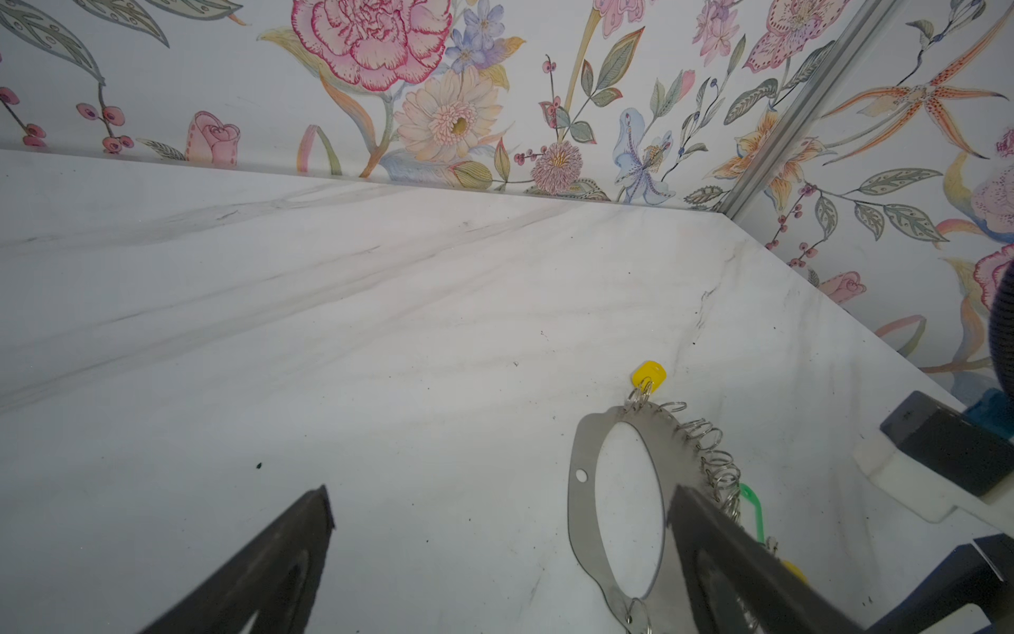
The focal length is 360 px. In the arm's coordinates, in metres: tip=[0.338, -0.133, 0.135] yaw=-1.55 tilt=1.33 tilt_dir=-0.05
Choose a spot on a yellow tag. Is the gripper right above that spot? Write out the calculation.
Yellow tag: at (649, 373)
Spot straight below the gripper: (427, 621)
Gap right in the picture ≈ 0.187 m
Gap up in the picture ≈ 0.180 m
Picture right, in the arm's axes = (cos(yaw), sin(yaw)) = (cos(-1.55), sin(-1.55)) = (0.021, -1.000)
Picture up, in the arm's axes = (-sin(yaw), cos(yaw)) = (1.000, 0.021)
Move = gap right × picture right + gap up × picture up = 0.187 × (0.021, -1.000) + 0.180 × (1.000, 0.021) = (0.184, -0.183) m
Target = tip + move = (0.338, -0.133) + (0.184, -0.183) = (0.522, -0.316) m
Length of the move = √(0.184² + (-0.183)²) = 0.260 m
Lined up (within 0.02 m)? 0.260 ≥ 0.02, so no
